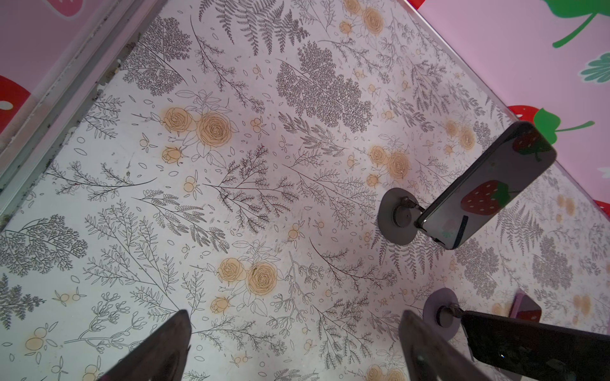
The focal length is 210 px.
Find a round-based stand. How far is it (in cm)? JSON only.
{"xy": [397, 217], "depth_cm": 32.2}
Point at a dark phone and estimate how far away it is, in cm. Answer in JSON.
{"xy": [545, 352], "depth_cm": 24.1}
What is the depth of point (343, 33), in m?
0.316
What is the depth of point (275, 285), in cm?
26.9
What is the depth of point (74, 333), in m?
0.207
